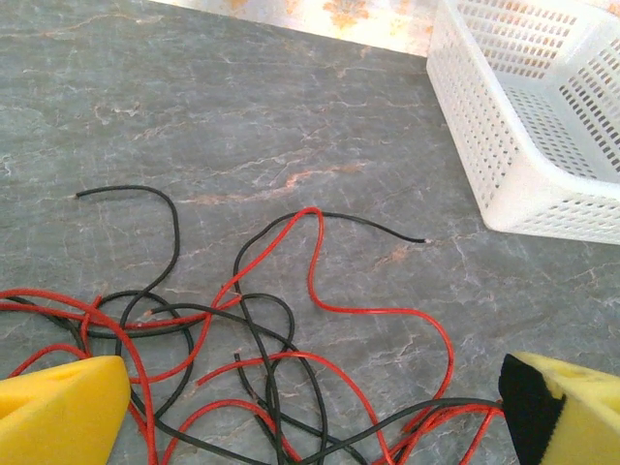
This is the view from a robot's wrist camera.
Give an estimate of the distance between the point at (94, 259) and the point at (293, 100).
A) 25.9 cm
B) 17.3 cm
A)
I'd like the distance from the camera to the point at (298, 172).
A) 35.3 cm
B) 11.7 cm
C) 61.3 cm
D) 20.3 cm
A)
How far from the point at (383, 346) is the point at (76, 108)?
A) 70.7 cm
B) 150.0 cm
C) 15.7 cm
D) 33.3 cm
D)
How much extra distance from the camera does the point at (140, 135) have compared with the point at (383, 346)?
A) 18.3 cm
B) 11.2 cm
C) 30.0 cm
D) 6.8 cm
D)
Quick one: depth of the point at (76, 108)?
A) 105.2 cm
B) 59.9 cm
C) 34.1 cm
C)
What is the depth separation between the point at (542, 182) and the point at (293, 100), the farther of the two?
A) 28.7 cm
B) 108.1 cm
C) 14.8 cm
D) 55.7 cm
C)
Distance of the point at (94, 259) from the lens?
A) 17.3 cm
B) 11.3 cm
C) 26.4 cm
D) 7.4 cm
C)
